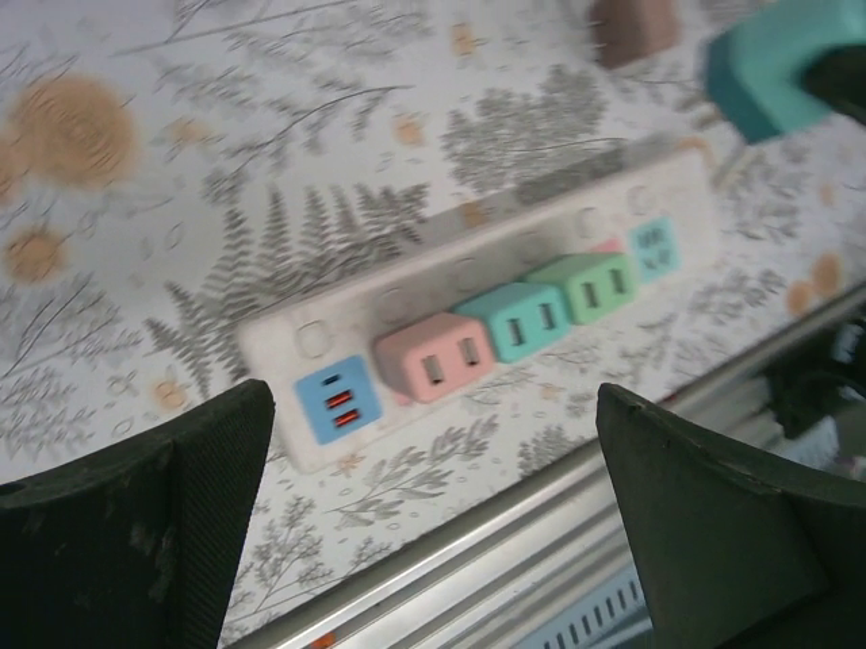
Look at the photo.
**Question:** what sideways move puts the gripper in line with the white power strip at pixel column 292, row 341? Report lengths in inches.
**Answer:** Left 2.5 inches

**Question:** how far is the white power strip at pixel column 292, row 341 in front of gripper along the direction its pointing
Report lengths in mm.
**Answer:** 66 millimetres

